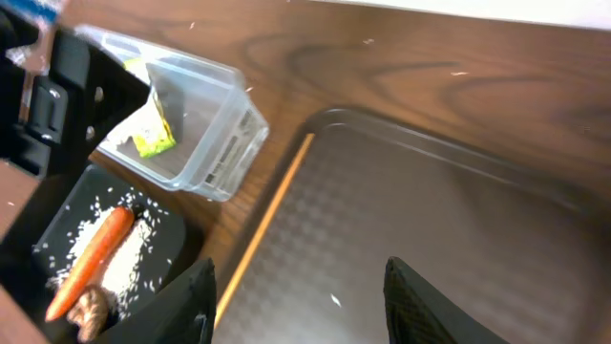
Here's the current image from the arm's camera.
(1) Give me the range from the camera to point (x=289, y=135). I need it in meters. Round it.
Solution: 0.37 meters
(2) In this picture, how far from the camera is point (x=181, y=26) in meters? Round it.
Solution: 0.51 meters
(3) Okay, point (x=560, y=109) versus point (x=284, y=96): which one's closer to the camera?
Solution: point (x=560, y=109)
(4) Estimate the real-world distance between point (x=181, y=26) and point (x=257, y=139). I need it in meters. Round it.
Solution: 0.30 meters
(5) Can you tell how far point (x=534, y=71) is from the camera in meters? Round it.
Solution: 0.31 meters
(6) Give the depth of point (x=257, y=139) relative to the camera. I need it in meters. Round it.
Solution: 0.36 meters
